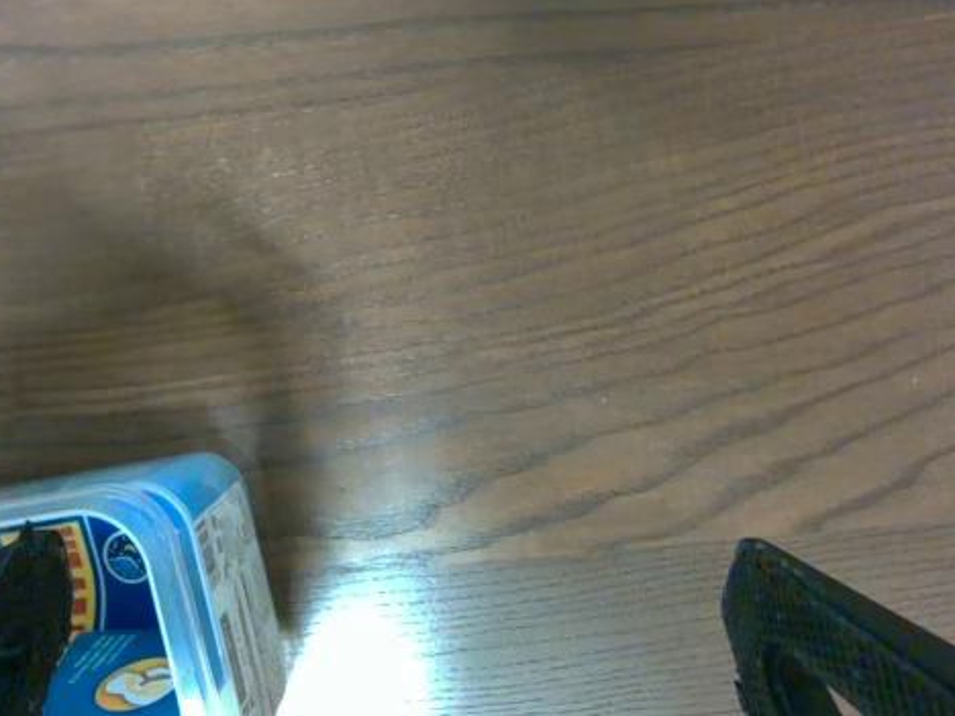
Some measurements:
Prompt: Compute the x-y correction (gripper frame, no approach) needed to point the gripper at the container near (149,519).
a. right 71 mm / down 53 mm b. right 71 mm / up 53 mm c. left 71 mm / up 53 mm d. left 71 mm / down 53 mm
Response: d. left 71 mm / down 53 mm

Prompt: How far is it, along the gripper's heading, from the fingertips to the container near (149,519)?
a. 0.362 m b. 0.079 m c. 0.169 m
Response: b. 0.079 m

